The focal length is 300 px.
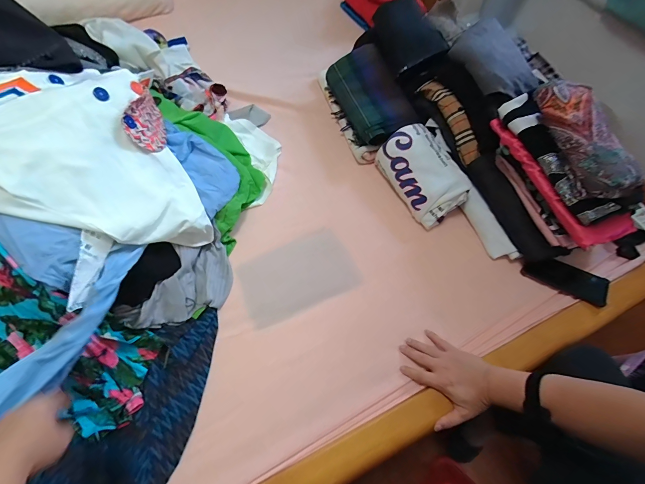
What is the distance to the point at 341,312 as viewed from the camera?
2.458 feet

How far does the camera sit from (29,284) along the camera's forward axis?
48.1 centimetres

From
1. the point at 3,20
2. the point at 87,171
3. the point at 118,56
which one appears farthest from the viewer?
the point at 118,56

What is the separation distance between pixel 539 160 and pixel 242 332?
2.481 feet

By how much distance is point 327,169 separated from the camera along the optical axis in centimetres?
84.7

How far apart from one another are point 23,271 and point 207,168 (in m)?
0.376

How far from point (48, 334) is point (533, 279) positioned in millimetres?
974

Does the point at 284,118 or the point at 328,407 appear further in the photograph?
the point at 284,118

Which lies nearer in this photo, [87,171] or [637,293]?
[87,171]

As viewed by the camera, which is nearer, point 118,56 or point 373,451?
point 373,451

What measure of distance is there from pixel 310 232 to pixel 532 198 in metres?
0.505

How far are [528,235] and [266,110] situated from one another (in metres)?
0.805

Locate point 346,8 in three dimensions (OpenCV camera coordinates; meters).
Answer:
(0.095, -0.913, 1.180)

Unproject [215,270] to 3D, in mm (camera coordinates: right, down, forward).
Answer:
(-245, 66, 691)

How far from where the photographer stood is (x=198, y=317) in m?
0.658

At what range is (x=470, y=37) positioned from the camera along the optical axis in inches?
28.86

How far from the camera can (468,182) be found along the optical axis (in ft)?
2.412

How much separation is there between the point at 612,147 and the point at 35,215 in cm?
100.7

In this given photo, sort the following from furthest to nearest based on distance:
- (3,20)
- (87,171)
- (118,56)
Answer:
(118,56)
(3,20)
(87,171)

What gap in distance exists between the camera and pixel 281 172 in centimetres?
83.6

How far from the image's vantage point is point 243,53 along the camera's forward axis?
158.8 cm

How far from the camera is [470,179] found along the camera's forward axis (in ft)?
2.452

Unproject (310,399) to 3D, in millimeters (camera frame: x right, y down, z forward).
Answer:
(-29, 369, 704)
